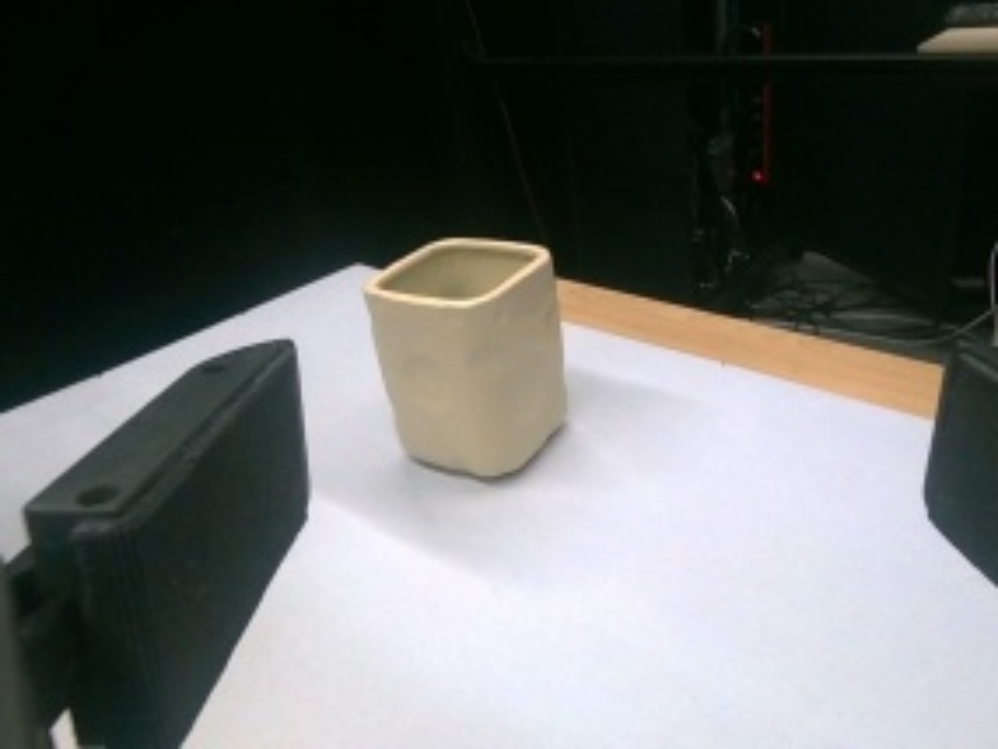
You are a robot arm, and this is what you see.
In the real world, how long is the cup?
135 millimetres.
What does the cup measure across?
94 millimetres.
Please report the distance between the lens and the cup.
385 millimetres.
